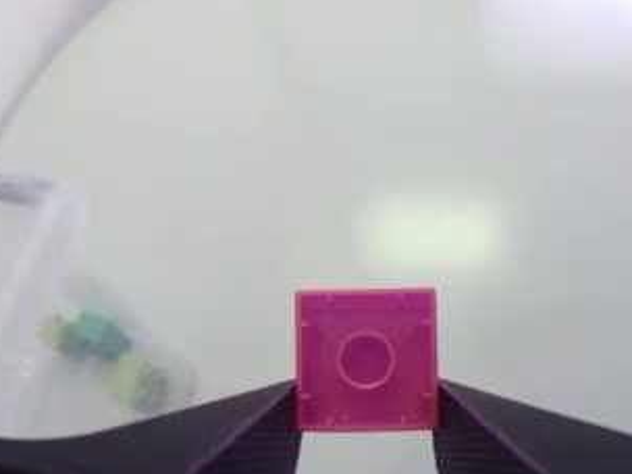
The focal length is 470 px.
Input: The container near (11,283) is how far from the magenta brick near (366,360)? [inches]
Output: 5.1
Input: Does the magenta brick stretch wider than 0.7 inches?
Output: Yes
